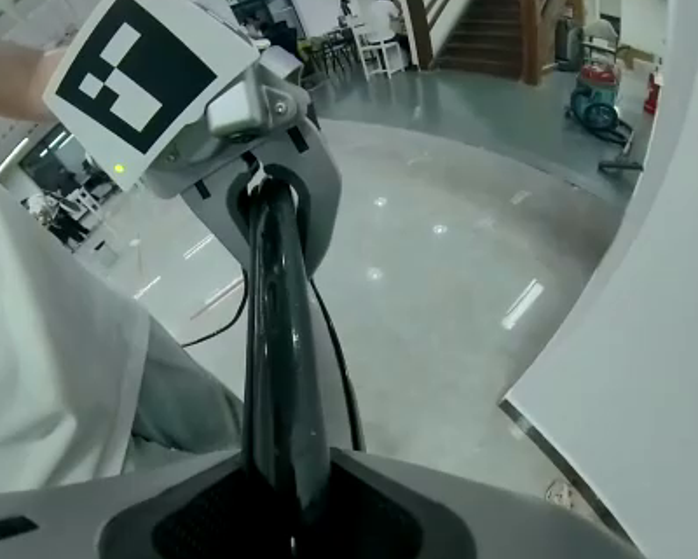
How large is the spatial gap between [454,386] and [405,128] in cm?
173.5

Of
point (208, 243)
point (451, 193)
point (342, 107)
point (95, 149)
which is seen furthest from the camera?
point (342, 107)

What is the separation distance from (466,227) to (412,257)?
0.372 meters

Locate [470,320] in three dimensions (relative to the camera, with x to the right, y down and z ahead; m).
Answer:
(0.523, 0.163, 1.112)

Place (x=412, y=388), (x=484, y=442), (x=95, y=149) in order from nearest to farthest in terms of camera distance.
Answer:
(x=95, y=149)
(x=484, y=442)
(x=412, y=388)

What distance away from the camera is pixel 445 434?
840mm

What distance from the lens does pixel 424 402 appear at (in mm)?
928

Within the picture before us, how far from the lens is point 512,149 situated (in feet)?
4.675

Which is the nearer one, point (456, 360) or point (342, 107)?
point (456, 360)

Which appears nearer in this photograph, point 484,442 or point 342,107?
point 484,442

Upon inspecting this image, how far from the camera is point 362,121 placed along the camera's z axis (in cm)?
214.5

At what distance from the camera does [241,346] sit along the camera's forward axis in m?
1.245

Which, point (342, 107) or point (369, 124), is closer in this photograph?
point (369, 124)

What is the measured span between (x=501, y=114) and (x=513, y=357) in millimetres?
1789

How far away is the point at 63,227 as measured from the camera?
318.4cm

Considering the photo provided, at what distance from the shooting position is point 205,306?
1.511 meters

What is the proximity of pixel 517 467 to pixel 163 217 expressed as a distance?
3.766 m

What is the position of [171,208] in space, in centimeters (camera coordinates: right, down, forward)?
(-214.6, -95.8, 281.4)

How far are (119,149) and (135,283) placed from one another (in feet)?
8.564

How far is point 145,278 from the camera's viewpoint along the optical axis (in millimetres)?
1948

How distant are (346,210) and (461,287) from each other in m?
0.930

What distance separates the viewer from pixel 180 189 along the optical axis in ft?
0.440

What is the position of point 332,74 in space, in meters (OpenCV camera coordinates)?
(-0.140, -3.601, 4.162)
